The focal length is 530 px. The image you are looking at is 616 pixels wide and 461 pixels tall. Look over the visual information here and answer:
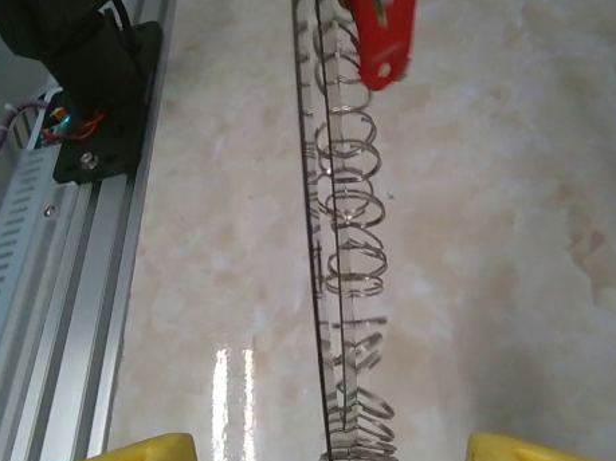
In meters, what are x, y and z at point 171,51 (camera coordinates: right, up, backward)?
(-0.128, 0.167, -0.508)

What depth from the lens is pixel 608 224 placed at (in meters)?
0.28

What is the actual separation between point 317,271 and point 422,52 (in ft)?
0.68

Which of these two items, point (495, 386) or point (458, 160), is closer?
point (495, 386)

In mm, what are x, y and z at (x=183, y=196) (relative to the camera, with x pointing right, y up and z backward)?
(-89, 24, -385)

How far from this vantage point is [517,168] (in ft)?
1.05

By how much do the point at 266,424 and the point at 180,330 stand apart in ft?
0.27

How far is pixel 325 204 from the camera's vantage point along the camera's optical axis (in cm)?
34.2

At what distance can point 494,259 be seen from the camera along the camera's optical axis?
0.29 m

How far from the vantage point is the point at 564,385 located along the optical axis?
237 millimetres

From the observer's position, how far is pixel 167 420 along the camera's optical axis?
0.926 ft

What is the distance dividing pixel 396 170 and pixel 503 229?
0.268ft

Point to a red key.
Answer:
(383, 3)

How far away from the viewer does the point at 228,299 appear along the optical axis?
0.32 m

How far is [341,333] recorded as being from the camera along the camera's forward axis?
0.28 meters

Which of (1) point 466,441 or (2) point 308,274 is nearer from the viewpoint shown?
(1) point 466,441

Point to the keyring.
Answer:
(326, 241)

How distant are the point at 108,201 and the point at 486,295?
28.3 centimetres

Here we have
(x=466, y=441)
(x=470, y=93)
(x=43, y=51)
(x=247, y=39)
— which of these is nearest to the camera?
(x=466, y=441)
